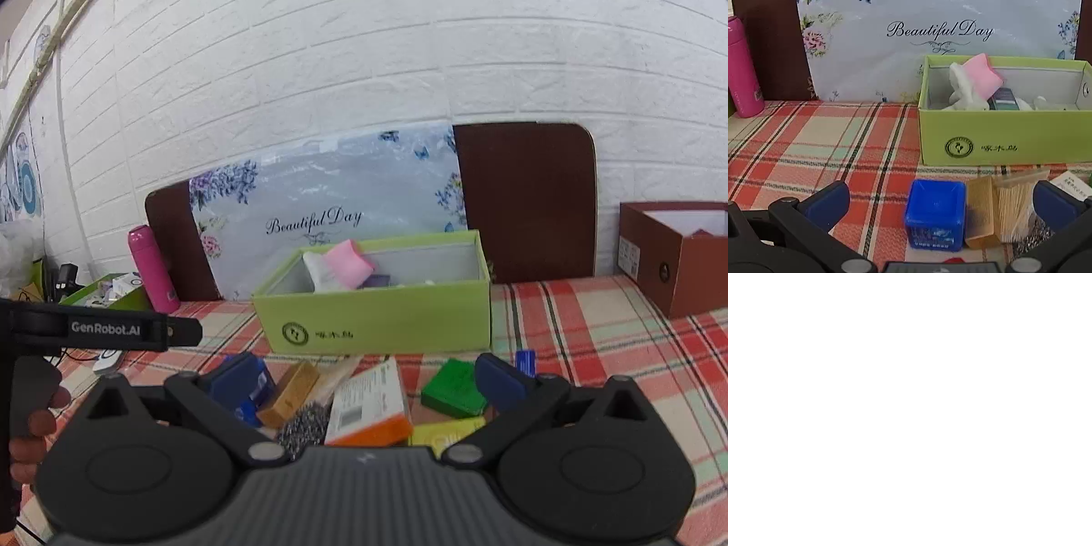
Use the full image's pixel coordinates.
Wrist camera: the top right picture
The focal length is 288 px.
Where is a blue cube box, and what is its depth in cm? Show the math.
Location: (936, 212)
Edge pixels: (905, 213), (966, 216)
Size in pixels = √((966 − 905)² + (216 − 213)²) = 61 px
Real size ≈ 5.6 cm
Depth = focal length × real size ÷ size in pixels = 288 × 5.6 ÷ 61 = 26.4 cm
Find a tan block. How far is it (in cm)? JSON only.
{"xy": [980, 211], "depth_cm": 28.1}
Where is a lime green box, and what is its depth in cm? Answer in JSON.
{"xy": [1022, 138], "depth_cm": 34.6}
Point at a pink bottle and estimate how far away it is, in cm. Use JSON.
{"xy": [738, 67], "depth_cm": 43.3}
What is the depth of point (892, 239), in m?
0.281
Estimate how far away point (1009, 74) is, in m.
0.468
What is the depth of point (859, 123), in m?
0.456
